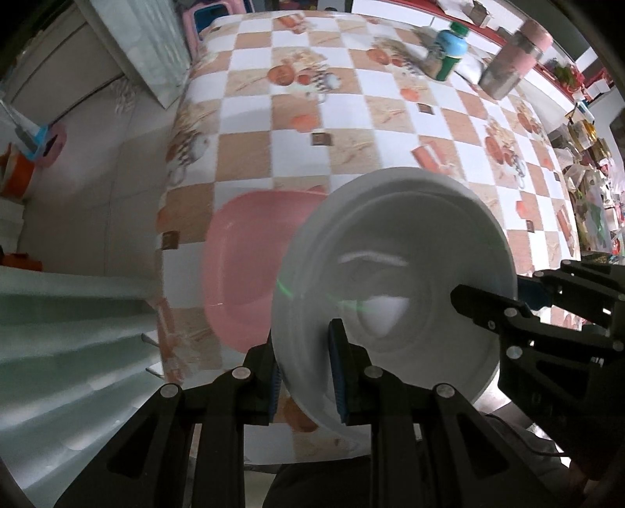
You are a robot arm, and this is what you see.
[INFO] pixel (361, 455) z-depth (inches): 8
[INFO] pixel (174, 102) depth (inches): 32
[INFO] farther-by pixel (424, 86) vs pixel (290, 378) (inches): 7
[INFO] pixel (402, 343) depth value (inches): 6
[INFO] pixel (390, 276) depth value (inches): 6
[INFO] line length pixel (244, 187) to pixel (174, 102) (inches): 43
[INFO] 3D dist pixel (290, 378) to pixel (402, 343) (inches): 3
